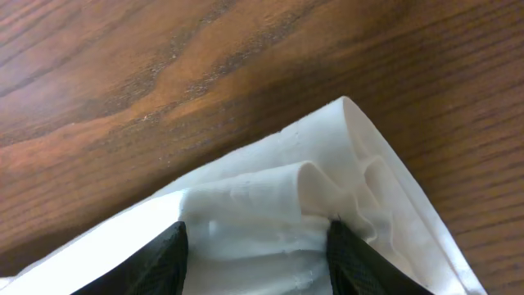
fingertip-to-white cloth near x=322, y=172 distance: 1.3 inches.
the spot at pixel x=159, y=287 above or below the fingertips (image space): Below.
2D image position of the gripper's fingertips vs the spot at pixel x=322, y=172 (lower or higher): Lower.
